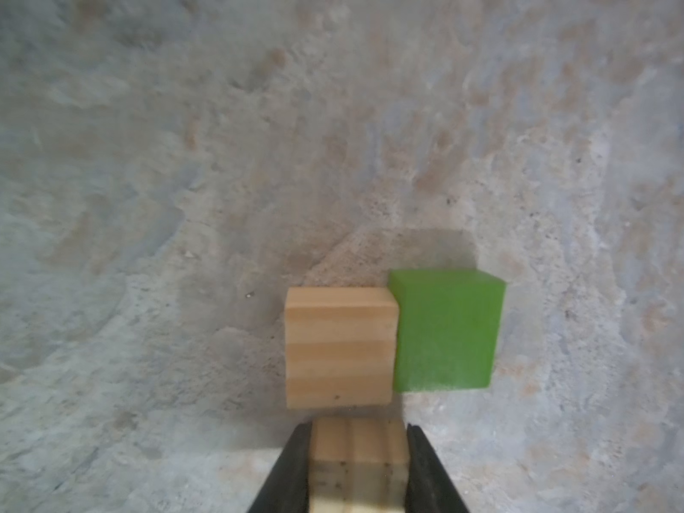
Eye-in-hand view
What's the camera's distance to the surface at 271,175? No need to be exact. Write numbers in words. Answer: eighty millimetres
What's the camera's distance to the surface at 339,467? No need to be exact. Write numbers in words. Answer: seventy-four millimetres
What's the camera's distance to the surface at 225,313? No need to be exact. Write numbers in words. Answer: eighty-six millimetres
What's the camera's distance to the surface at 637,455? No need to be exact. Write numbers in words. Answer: one hundred fourteen millimetres
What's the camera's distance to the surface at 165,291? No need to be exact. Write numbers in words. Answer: eighty-three millimetres
